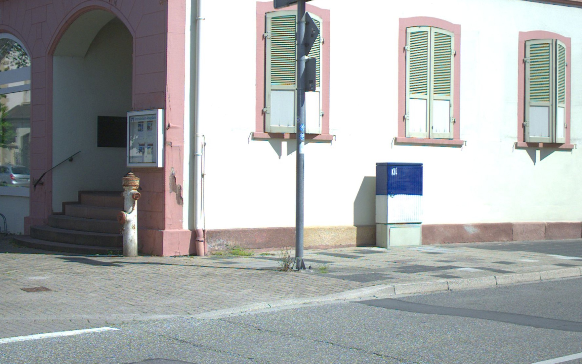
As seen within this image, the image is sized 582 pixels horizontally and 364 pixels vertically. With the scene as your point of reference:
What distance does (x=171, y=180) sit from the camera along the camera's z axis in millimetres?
16557

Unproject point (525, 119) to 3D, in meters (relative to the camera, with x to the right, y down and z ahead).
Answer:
(4.25, -1.12, 20.52)

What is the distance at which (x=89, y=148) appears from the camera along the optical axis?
20347 millimetres

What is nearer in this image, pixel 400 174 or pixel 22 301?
pixel 22 301

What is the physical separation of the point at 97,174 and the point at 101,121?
95cm

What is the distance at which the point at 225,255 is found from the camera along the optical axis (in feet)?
55.6

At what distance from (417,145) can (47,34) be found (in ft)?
22.9

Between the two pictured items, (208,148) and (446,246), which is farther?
(446,246)

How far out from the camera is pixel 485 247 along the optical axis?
64.4 ft

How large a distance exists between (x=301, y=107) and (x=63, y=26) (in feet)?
16.3

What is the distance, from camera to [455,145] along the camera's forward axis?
1954 centimetres

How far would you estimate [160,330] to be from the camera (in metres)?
10.6

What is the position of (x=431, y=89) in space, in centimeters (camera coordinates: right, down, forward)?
(239, -155, 1923)

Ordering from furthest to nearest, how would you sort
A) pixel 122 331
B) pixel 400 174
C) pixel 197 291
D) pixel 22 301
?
pixel 400 174
pixel 197 291
pixel 22 301
pixel 122 331

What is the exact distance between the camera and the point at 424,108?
19.2 m

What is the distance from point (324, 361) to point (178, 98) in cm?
820

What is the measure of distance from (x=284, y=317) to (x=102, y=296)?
2.28m

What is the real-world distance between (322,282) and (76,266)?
3.72 metres

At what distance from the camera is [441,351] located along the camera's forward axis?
9.60 metres

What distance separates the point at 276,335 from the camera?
10416mm

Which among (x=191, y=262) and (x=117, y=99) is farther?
(x=117, y=99)

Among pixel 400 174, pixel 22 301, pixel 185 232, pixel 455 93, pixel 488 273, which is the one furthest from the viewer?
pixel 455 93

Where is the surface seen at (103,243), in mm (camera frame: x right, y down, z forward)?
(-2905, 949, 17521)
